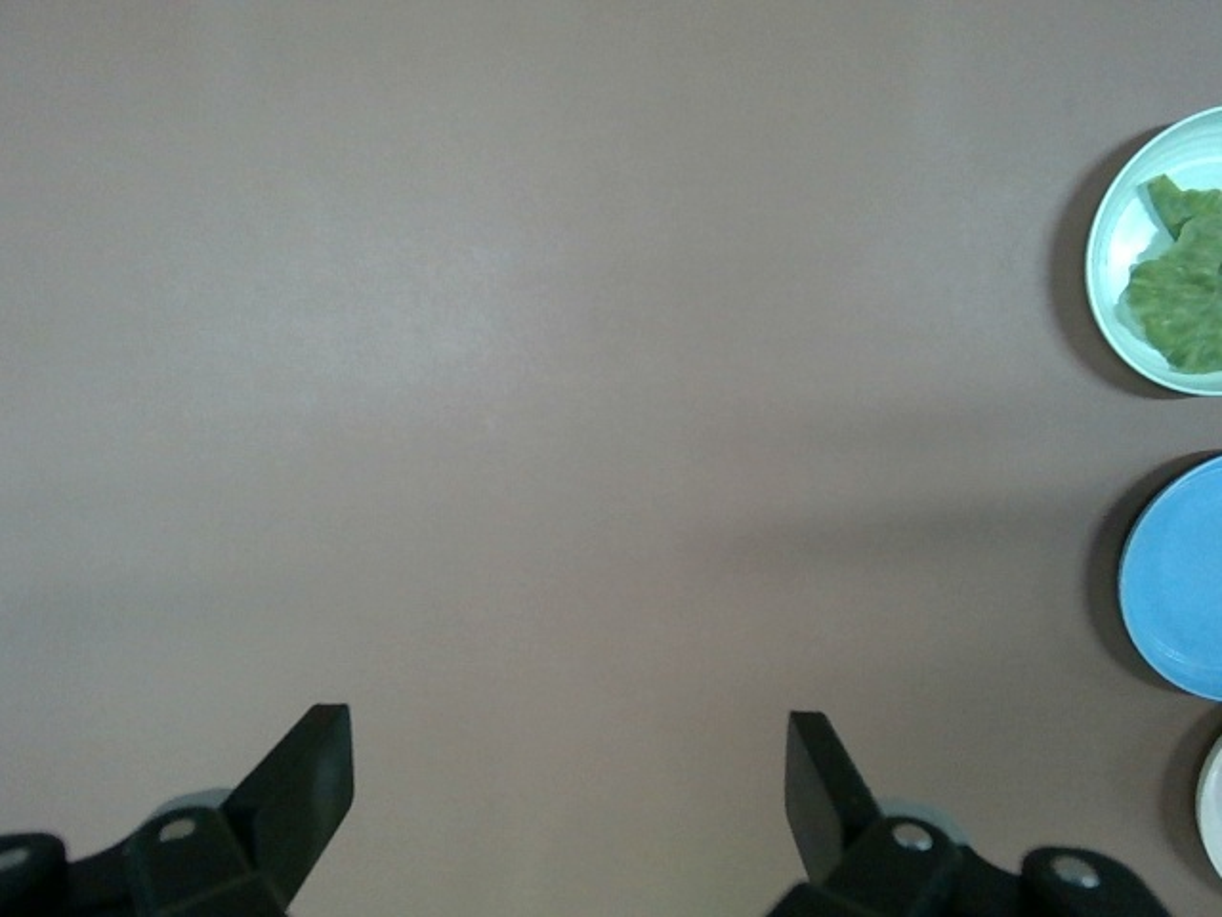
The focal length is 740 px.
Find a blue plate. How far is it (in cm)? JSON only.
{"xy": [1173, 553], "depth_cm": 55.8}
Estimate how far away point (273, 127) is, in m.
0.547
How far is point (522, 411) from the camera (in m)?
0.570
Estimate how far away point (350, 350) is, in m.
0.568
